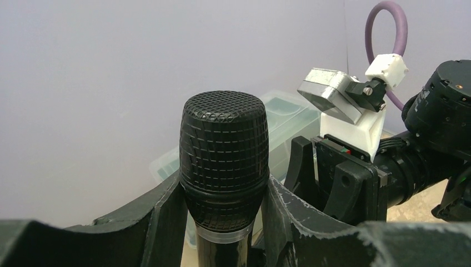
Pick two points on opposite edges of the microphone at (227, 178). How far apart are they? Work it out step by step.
Physical size: about 4.0 cm
Edge pixels: (179, 178), (268, 178)
Apparent size = 268 - 179 = 89 px
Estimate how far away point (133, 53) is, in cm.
54.3
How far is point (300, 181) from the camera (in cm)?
22.5
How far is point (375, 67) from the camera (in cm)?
16.0
